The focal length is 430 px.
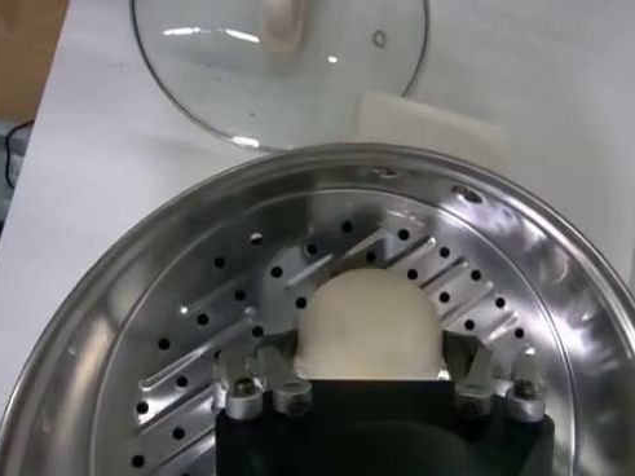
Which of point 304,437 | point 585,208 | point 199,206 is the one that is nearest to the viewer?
point 304,437

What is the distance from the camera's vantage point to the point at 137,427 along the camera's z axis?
0.253m

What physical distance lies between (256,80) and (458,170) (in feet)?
0.885

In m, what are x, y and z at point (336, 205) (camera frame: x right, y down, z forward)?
(0.012, -0.019, 0.252)

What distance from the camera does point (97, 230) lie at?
0.392 metres

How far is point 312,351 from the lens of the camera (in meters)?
0.226

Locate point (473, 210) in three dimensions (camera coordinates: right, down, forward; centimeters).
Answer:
(8.2, -1.5, 22.0)

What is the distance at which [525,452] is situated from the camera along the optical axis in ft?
0.426

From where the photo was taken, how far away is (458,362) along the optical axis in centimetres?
19.6

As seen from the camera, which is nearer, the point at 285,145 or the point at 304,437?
the point at 304,437

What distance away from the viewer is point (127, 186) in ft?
1.304

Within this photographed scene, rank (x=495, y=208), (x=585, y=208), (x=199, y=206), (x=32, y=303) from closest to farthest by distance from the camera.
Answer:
(x=495, y=208), (x=199, y=206), (x=32, y=303), (x=585, y=208)

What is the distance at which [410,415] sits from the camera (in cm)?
14.9

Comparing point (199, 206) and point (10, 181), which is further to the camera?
point (10, 181)

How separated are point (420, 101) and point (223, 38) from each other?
19.8 centimetres

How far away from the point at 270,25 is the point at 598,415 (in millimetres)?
380

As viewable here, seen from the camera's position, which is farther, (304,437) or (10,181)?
(10,181)

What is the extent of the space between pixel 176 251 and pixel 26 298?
226 mm

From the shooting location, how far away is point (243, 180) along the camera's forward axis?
0.761 feet

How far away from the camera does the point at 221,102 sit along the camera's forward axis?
0.405m

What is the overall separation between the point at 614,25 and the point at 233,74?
414mm

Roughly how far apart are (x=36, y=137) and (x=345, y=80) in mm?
283

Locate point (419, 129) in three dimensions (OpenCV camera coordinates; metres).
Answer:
(0.054, -0.056, 0.221)
